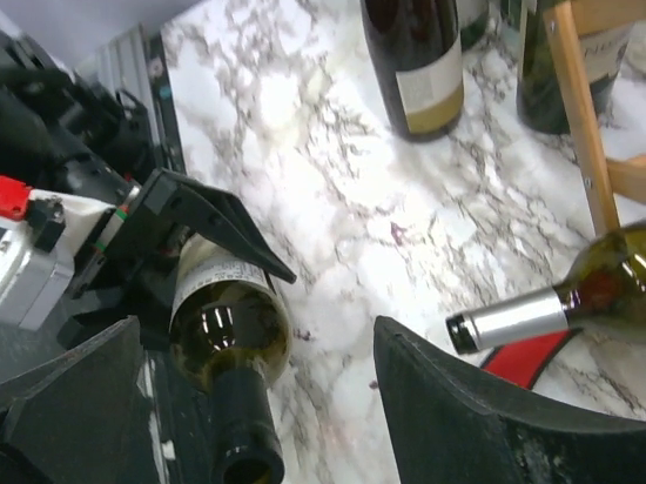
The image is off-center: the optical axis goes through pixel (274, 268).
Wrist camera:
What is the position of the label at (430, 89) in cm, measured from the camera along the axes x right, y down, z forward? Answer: (13.6, -15.6, 39.8)
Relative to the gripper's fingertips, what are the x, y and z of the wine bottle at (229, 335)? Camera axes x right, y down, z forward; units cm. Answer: (-1.8, 1.6, 9.9)
